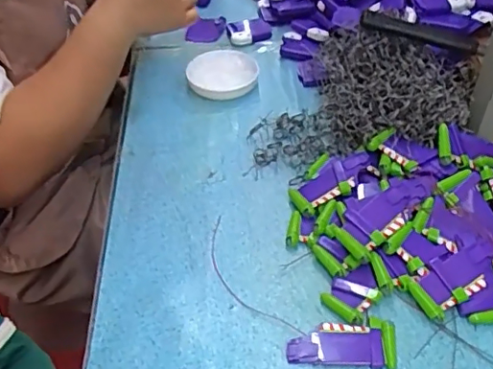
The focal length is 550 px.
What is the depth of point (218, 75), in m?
0.71
